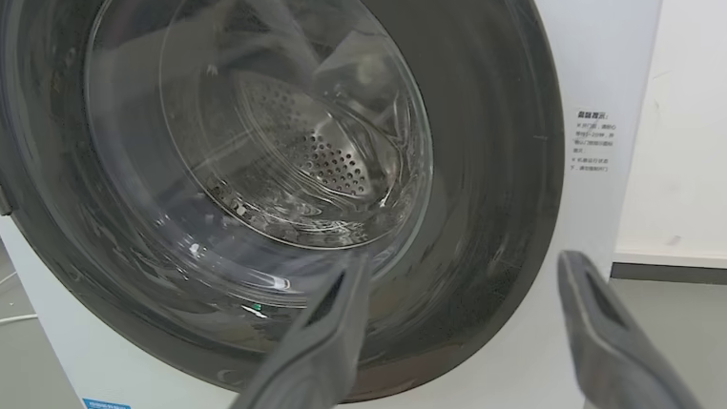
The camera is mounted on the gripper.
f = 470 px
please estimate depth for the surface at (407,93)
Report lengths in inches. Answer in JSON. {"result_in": 14.3}
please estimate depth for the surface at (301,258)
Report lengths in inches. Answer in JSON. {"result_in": 19.7}
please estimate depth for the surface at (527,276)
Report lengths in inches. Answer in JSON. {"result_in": 13.5}
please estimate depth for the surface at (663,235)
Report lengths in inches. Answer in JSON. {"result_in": 36.2}
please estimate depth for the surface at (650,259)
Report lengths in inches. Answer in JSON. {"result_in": 37.4}
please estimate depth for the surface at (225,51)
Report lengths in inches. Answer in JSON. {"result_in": 17.7}
